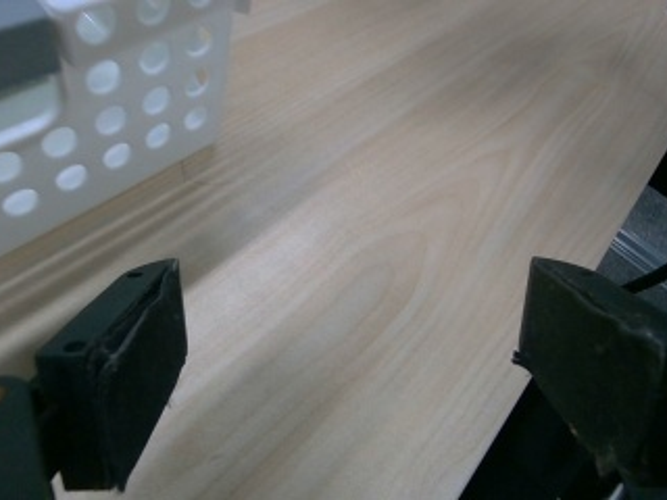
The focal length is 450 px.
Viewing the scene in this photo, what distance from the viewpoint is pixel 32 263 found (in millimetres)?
135

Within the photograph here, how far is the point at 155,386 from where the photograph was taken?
0.081 m

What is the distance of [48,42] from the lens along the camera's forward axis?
0.081m

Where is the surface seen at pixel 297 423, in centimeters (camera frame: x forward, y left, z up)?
(13.3, 1.1, -5.1)

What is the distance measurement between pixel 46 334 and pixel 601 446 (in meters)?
0.136

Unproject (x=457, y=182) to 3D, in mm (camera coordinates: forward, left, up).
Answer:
(205, -55, 30)

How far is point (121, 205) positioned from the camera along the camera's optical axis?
6.06 inches

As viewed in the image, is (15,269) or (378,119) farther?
(378,119)

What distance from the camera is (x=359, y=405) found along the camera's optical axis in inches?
5.55

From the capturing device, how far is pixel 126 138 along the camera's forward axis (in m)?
0.134

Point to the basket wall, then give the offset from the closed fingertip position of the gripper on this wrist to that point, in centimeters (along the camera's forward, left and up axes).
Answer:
(34, 157), offset (-0.1, 8.2, 3.1)

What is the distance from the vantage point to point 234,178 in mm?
173

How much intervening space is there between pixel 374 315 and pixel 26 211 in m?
0.112

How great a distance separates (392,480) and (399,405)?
22mm

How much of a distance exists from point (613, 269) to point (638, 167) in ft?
3.684

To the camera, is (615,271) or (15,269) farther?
(615,271)

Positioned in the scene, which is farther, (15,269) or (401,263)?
(401,263)

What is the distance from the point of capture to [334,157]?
0.192 metres
